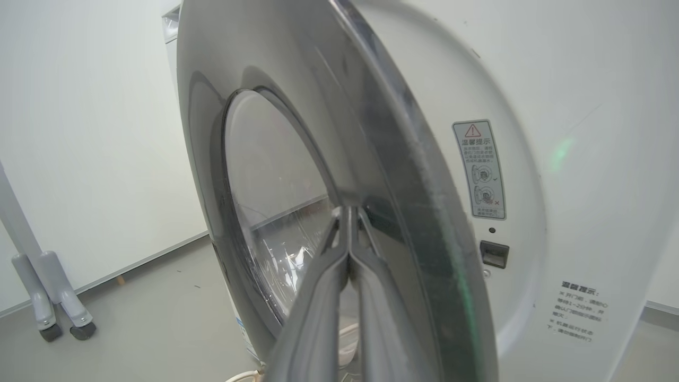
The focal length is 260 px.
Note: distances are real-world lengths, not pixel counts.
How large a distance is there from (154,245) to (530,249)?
116.5cm

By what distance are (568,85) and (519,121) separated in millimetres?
27

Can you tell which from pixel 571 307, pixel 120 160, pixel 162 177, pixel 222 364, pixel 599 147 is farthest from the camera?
pixel 162 177

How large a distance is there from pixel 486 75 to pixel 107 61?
104.0 centimetres

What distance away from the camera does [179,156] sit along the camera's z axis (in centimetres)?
99.8

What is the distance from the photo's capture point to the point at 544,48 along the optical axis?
0.13 metres

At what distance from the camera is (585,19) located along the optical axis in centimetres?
11.5

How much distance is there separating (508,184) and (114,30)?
1.09 metres

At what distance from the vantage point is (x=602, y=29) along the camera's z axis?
11.2 centimetres

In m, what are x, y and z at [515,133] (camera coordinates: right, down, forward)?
(0.103, -0.032, 0.148)

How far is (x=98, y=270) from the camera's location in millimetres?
849

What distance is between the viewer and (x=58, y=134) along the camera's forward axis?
2.392ft

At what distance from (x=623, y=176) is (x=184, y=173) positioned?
1.17 metres

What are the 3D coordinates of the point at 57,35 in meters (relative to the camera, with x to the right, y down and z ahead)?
(-0.831, -0.462, 0.731)

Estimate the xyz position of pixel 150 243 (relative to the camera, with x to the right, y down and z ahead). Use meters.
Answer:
(-0.692, 0.200, 0.971)

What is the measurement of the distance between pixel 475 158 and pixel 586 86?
66 millimetres

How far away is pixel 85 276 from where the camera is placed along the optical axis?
821mm

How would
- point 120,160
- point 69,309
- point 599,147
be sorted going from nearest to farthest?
point 599,147, point 69,309, point 120,160

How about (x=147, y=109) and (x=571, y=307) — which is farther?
(x=147, y=109)

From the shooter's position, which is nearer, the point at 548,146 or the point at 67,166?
the point at 548,146

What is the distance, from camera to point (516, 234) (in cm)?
17.1

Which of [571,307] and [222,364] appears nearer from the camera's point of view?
[571,307]

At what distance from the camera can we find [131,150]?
2.825ft
